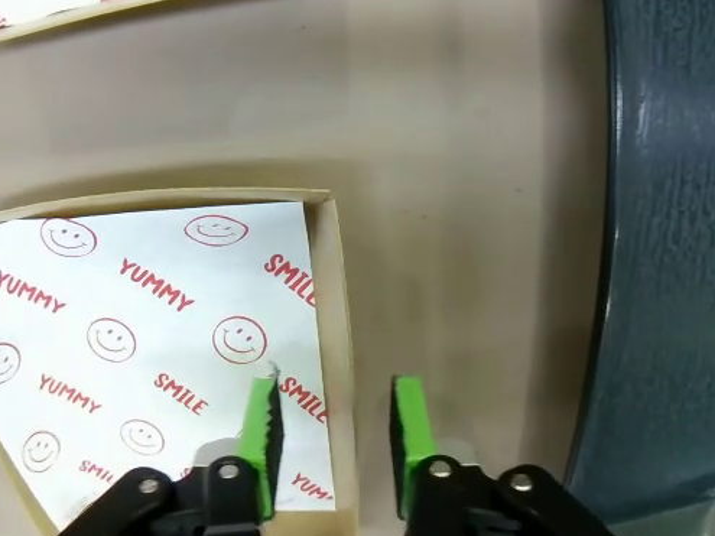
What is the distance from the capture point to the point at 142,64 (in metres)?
0.136

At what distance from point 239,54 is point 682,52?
0.436 feet

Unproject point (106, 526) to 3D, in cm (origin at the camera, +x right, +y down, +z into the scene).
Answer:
(-4.5, 4.7, 7.9)

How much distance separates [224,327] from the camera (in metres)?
0.161

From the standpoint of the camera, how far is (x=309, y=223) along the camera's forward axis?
14.9cm

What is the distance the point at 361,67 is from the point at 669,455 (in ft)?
0.615

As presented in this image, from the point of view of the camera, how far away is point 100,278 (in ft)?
0.483

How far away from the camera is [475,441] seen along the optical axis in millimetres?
177

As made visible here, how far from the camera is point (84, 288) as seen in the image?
14.8 centimetres

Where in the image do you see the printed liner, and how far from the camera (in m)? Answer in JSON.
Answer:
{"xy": [137, 327], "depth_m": 0.160}

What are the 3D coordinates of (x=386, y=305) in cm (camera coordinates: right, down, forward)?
(0.9, 1.2, 16.1)

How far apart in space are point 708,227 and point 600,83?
6.1 cm

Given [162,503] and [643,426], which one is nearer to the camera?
[162,503]

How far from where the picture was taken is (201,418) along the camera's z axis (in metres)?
0.175

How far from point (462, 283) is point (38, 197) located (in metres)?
0.141

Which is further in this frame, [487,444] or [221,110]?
[487,444]

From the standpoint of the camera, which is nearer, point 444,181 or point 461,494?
point 461,494

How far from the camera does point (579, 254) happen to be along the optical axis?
0.156 metres
